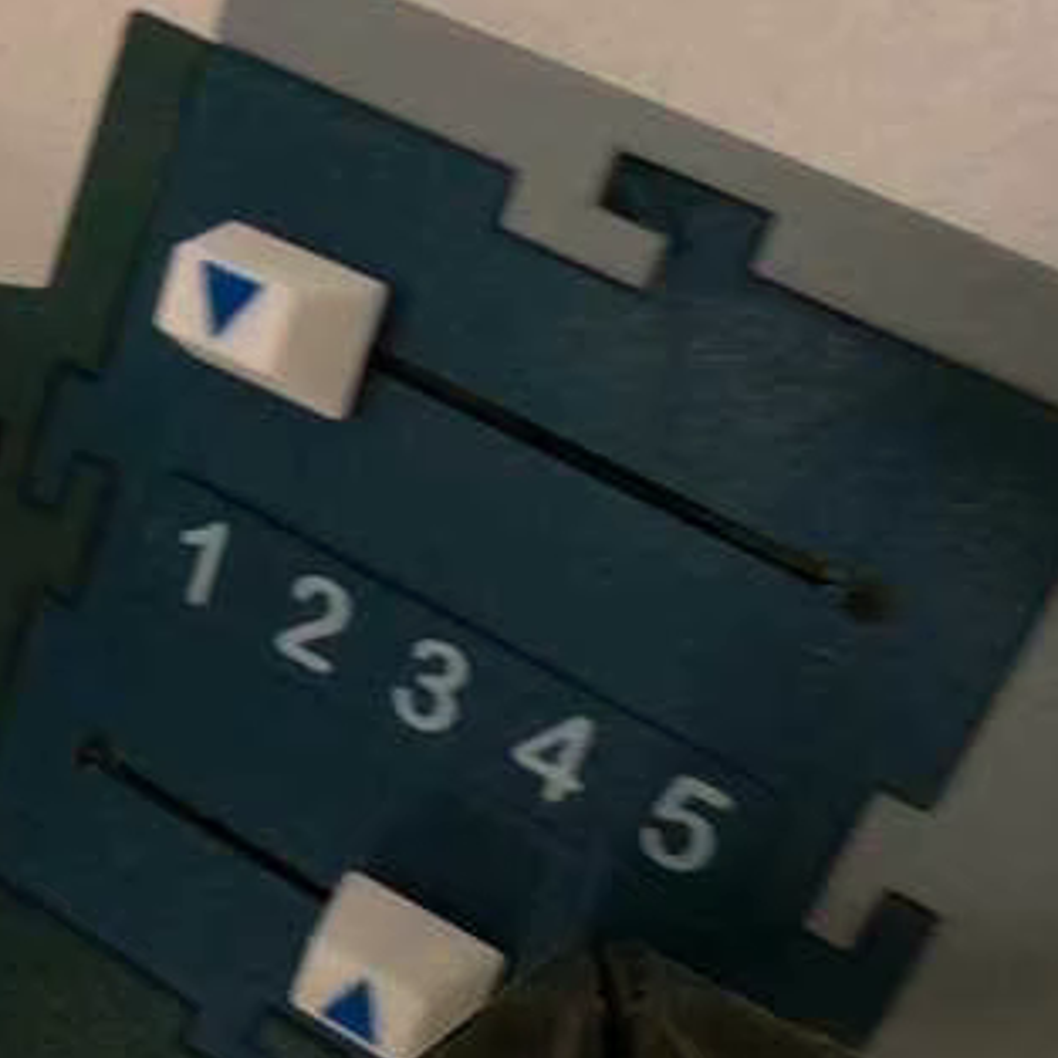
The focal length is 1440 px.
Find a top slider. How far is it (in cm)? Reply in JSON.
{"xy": [268, 319], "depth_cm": 13.3}
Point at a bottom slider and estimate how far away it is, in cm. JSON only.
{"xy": [397, 971], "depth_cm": 14.3}
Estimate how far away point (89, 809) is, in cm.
16.9
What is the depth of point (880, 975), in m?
0.139
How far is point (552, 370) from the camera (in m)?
0.139
